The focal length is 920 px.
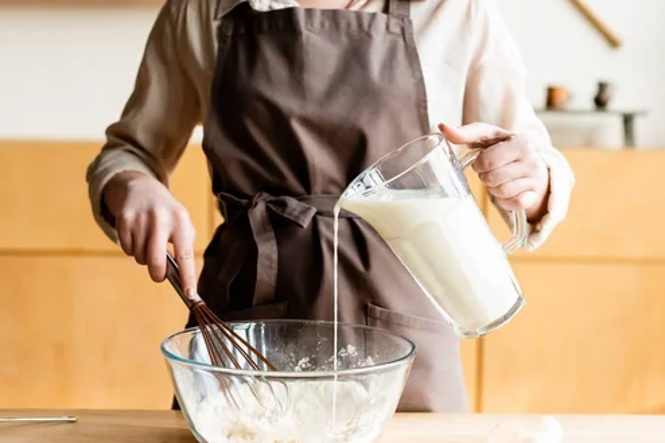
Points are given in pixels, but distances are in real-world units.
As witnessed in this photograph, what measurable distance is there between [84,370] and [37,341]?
0.15m

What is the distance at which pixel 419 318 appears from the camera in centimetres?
120

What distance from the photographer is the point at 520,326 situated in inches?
95.2

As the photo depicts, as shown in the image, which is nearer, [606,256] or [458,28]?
[458,28]

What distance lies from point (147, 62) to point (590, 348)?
1544 mm

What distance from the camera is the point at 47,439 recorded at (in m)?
0.93

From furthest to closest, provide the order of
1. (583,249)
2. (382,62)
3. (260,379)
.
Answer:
(583,249) → (382,62) → (260,379)

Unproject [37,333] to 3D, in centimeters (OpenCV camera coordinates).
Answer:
(-78, 30, 245)

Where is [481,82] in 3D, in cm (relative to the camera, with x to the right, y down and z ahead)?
(20, -19, 126)

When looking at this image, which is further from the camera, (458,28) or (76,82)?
(76,82)

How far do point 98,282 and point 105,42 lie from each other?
77cm

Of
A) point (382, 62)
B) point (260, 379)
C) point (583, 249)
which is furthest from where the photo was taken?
point (583, 249)

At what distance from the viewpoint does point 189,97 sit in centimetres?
136

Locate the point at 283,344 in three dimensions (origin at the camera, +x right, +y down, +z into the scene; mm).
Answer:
(-54, 134, 1010)

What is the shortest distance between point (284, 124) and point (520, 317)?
1.37 metres

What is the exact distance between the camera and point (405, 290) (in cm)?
122

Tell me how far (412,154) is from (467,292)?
5.8 inches

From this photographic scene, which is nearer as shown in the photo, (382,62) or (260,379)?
(260,379)

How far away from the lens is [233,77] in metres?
1.26

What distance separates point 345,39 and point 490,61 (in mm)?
199

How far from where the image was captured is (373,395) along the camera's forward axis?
83 centimetres

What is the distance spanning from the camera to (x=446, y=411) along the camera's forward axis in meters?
1.20

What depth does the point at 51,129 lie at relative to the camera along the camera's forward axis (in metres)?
2.79
